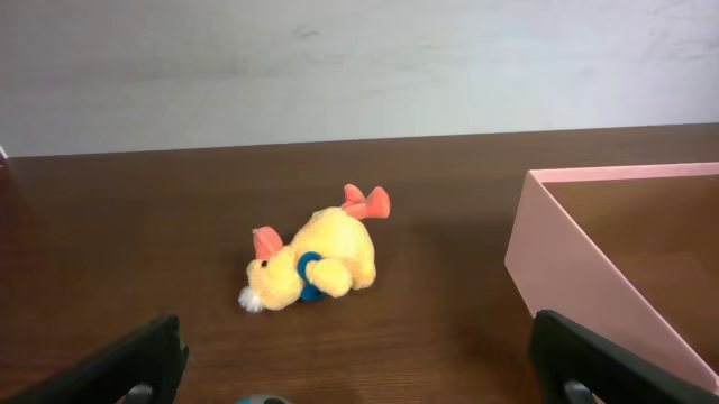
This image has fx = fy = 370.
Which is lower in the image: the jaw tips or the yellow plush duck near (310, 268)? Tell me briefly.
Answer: In the image, the jaw tips appear lower than the yellow plush duck near (310, 268).
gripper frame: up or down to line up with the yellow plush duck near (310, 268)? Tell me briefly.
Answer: The gripper should go down.
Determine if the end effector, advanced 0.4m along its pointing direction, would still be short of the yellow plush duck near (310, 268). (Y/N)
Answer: N
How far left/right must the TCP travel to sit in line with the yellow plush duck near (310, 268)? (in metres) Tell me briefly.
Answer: 0.041m left or so.
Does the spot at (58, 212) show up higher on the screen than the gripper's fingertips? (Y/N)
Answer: Y.
